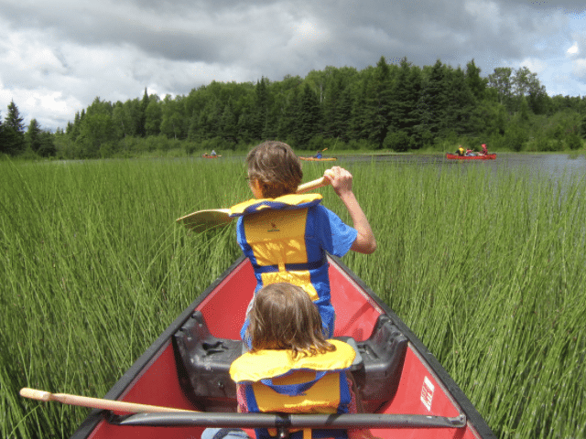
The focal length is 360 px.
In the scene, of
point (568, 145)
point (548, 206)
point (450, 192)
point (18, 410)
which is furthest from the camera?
point (568, 145)

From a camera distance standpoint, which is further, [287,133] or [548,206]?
[287,133]

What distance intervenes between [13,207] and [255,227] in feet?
8.42

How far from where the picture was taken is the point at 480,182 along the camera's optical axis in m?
4.14

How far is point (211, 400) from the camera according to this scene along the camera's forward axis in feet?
5.80

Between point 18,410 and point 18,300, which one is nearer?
point 18,410

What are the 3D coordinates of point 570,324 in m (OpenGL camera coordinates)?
(1.26, -0.48, -1.62)

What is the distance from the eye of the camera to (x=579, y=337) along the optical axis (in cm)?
154

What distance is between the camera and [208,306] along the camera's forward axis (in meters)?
2.18

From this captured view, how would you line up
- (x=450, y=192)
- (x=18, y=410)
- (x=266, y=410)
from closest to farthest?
(x=266, y=410) < (x=18, y=410) < (x=450, y=192)

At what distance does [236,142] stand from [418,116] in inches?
944

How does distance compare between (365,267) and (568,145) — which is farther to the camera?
(568,145)

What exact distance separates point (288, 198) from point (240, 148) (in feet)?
32.3

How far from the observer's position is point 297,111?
44.2m

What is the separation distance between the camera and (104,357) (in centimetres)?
188

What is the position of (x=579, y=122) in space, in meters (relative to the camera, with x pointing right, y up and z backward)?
(34.90, 11.89, -43.66)

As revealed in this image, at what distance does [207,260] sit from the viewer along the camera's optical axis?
10.1ft

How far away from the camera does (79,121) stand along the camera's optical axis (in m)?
70.0

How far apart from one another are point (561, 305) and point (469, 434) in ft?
3.72

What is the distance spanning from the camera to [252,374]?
106 cm

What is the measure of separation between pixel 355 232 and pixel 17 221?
2.41 meters

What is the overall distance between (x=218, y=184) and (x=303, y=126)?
39.9 m

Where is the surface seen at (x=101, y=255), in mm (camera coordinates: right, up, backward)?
(-1275, -240, -2379)
